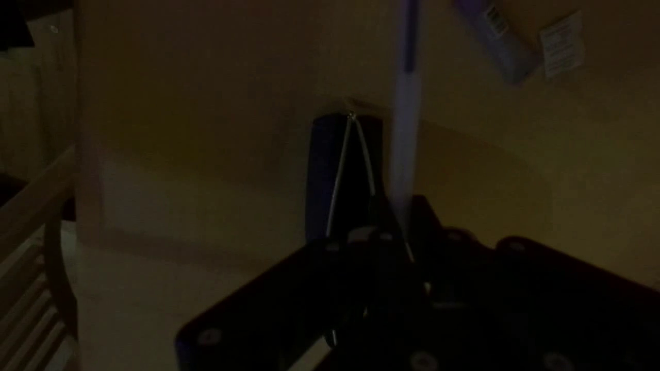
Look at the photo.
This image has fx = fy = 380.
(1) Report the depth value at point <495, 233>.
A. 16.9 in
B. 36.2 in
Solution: A.
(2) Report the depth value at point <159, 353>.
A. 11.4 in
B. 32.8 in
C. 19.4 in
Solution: C.
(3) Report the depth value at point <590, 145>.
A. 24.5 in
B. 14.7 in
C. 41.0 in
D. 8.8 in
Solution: B.
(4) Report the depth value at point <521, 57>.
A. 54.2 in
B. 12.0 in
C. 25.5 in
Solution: B.
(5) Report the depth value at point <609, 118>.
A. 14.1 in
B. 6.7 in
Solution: A.
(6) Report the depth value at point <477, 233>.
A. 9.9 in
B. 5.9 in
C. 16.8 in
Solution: C.
